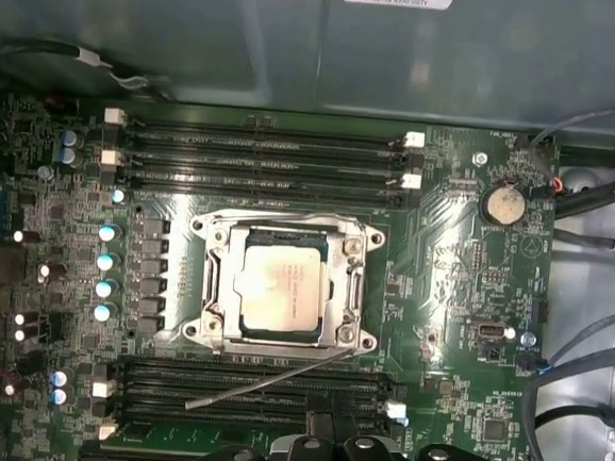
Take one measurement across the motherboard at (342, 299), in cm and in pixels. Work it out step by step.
Physical size ~ 28.8 cm
Edge pixels: (11, 296), (546, 302)
Apparent size = sqrt((546 - 11)**2 + (302 - 296)**2) = 535 px
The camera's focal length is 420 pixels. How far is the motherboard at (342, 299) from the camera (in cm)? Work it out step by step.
Depth = focal length * physical size / apparent size = 420 * 28.8 / 535 = 22.6 cm
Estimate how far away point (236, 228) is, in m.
0.219
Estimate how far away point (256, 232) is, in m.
0.222
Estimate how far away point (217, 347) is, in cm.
22.6
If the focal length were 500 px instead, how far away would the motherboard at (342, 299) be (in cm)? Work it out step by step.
Depth = focal length * physical size / apparent size = 500 * 28.8 / 535 = 26.9 cm
